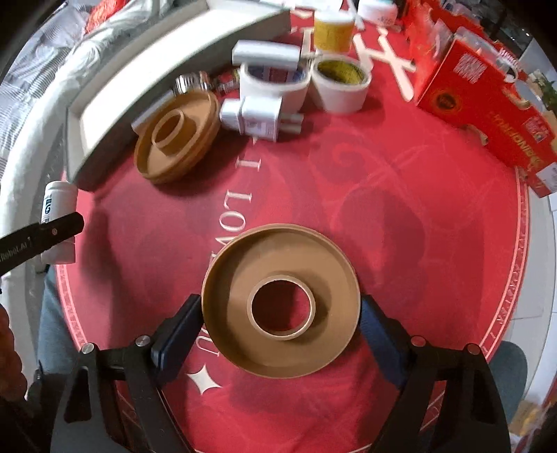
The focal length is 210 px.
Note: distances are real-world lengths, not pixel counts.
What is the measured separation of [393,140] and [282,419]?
8.95 inches

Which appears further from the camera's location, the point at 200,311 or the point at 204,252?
the point at 204,252

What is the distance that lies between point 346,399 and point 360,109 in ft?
0.736

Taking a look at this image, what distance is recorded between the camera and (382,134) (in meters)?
0.143

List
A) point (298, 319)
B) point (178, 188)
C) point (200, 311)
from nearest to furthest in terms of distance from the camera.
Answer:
point (200, 311)
point (298, 319)
point (178, 188)

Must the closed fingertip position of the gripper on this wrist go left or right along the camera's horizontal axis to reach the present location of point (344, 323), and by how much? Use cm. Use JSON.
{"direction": "right", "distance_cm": 3.3}

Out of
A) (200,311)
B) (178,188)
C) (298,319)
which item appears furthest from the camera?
(178,188)

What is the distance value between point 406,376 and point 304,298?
8.1 centimetres

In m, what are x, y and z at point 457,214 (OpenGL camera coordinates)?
(0.142, 0.020, -0.128)

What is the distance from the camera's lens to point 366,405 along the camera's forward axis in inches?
4.36

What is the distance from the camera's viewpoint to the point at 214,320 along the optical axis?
0.356 feet

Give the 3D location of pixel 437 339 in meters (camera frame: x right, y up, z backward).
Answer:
(0.116, -0.075, -0.115)

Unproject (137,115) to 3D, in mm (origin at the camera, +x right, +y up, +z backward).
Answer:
(-130, 112, -139)

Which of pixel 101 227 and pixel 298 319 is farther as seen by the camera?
pixel 101 227

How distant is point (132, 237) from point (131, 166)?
70 mm

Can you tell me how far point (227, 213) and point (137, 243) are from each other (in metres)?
0.081

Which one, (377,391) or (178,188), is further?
(178,188)

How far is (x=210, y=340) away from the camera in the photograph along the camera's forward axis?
127 millimetres

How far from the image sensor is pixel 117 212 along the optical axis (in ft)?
0.492

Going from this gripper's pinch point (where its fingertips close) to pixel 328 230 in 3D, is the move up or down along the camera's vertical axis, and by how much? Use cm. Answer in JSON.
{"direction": "up", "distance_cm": 4.2}

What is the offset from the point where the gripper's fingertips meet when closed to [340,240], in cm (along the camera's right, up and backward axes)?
(3.7, 3.5, -0.3)

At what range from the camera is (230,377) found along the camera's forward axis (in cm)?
12.2

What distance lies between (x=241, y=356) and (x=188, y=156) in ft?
0.419

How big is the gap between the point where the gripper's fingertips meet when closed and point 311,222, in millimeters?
51

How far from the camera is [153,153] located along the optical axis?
14.8cm

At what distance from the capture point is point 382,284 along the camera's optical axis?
0.126 meters

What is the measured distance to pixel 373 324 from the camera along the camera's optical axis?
8.7 centimetres
